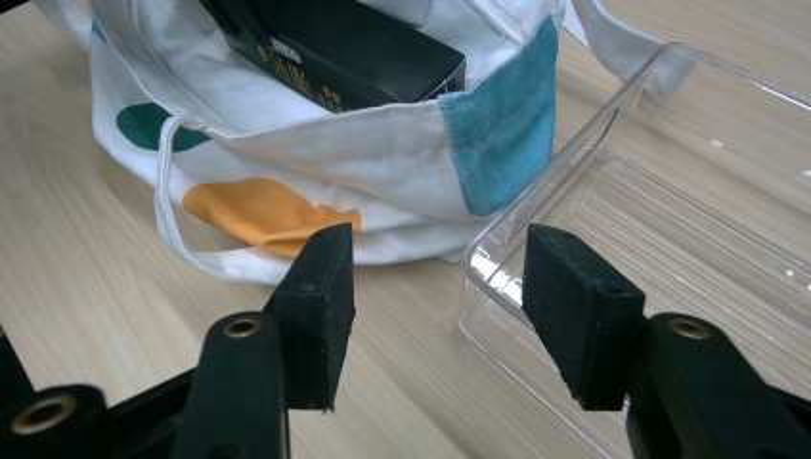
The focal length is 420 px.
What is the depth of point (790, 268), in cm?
21.7
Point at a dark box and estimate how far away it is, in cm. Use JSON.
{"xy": [350, 56], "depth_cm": 22.6}
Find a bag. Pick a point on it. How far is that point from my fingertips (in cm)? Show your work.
Where the fingertips would meet: at (437, 253), depth ≈ 11.2 cm
Bag: at (303, 148), depth ≈ 18.0 cm
Forward = object depth - fingertip depth = 18.0 - 11.2 = 6.8 cm
Right of the fingertips ≈ -5.3 cm
Down from the fingertips ≈ -4.2 cm
Distance = sqrt(forward^2 + right^2 + down^2) = sqrt(6.8^2 + (-5.3)^2 + (-4.2)^2) = 9.6 cm
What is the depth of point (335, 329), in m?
0.080
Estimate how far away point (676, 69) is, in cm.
21.9
